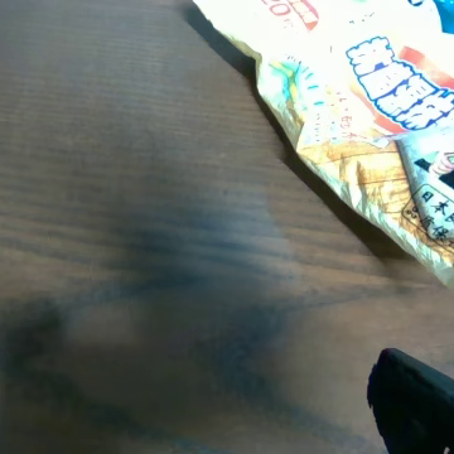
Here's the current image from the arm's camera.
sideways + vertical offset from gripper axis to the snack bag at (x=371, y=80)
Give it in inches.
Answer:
Move 3.9 inches to the right and 2.0 inches up.
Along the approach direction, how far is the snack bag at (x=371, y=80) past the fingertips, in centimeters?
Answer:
Around 13.9 centimeters forward.
